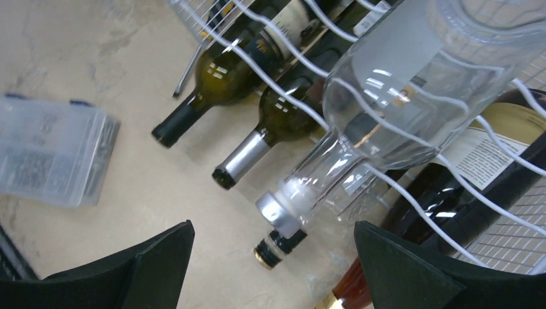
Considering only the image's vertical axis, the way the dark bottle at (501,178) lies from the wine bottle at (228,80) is down.
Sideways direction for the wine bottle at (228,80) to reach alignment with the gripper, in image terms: right.
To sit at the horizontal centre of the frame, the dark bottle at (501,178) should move left.
